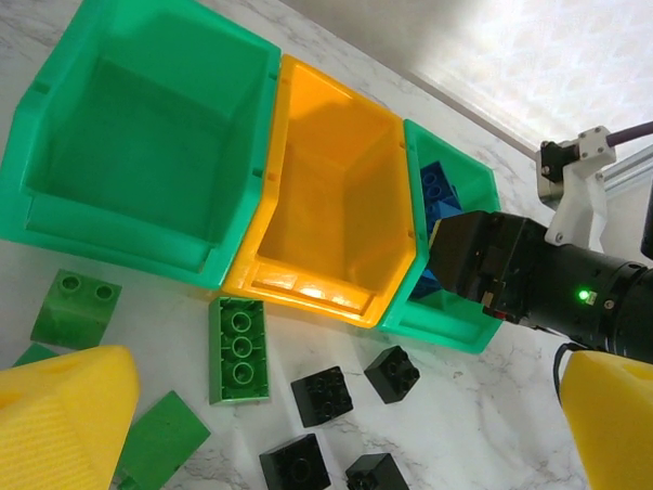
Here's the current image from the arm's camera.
1. Does the orange-yellow bin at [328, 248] lie left or right of the jaws?
Left.
2. Does the green lego at [78, 306] lie left or right of the jaws?
Left.
3. if the hand moves 0.1 metres straight ahead, does it still fall short of the orange-yellow bin
Write 1 for yes and 0 for no.
1
4. Quick one: depth of the green lego at [78, 306]? Roughly is fine.
0.21 metres.
